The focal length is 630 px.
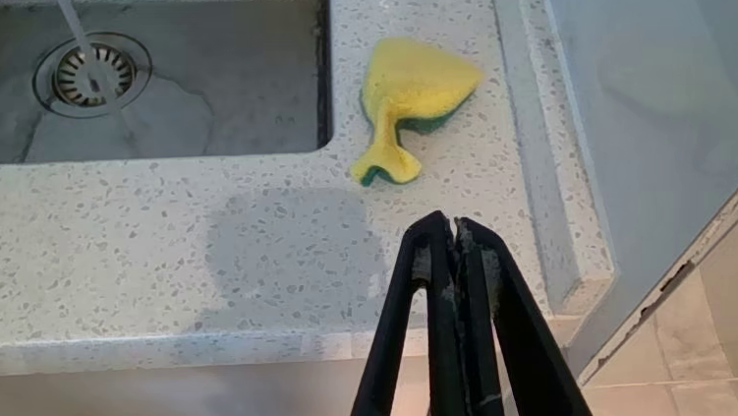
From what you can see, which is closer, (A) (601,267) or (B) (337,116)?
(A) (601,267)

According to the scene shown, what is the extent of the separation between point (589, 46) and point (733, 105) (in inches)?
4.44

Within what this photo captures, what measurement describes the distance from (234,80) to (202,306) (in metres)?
0.42

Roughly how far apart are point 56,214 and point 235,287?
0.332ft

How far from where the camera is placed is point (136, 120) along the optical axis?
0.65 meters

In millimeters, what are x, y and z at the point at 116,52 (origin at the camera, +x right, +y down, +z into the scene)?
(-265, -161, 697)

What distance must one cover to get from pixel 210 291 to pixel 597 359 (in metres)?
0.19

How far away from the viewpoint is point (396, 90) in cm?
33.7

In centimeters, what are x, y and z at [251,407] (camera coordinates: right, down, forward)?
(-7.0, 11.8, 37.0)

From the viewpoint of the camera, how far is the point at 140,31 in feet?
2.34

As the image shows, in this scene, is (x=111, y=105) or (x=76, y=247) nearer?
(x=76, y=247)

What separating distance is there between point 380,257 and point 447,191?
0.175 ft

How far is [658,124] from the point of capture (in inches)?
9.33

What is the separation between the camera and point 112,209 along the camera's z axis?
1.070 ft

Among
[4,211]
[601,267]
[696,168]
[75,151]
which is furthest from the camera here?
[75,151]

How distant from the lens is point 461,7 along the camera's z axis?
41.0cm

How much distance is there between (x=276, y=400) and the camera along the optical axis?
360 millimetres

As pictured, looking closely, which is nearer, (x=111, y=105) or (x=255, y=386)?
(x=255, y=386)

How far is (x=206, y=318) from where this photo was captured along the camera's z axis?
0.29m

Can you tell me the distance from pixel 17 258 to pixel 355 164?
0.17 m

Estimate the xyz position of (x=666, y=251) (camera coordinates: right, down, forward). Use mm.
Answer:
(112, 16, 235)

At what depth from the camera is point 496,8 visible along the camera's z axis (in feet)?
1.33

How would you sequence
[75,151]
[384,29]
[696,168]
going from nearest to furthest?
[696,168]
[384,29]
[75,151]
